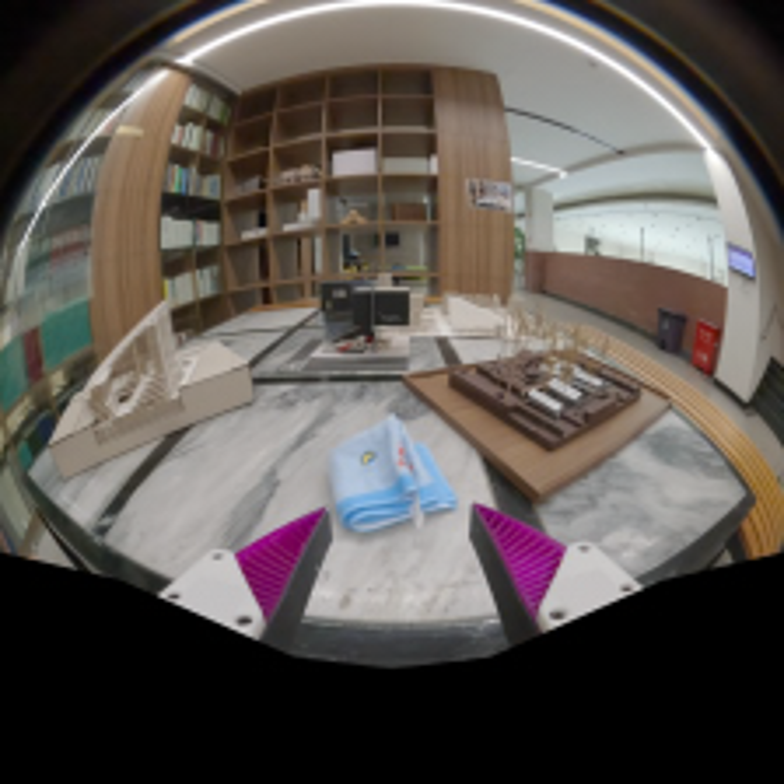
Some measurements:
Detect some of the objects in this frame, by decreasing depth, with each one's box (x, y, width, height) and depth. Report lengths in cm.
1. white architectural model: [444, 294, 60, 38], 119.6 cm
2. brown wooden architectural model: [448, 350, 192, 102], 51.7 cm
3. folded blue cloth: [329, 416, 129, 116], 35.5 cm

